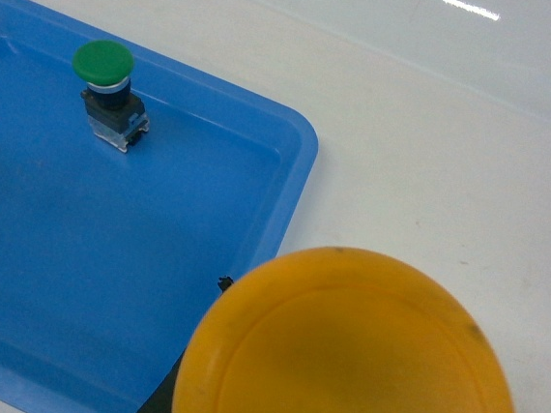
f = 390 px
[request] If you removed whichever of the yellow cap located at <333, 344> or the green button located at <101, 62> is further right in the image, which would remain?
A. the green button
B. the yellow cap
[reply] A. the green button
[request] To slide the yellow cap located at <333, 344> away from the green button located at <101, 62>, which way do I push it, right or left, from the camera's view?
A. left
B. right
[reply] B. right
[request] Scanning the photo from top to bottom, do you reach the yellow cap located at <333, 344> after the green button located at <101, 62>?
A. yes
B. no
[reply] A. yes
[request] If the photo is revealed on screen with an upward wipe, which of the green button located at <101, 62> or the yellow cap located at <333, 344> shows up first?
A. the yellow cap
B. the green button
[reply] A. the yellow cap
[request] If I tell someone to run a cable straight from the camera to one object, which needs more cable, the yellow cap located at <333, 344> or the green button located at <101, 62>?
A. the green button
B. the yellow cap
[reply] A. the green button
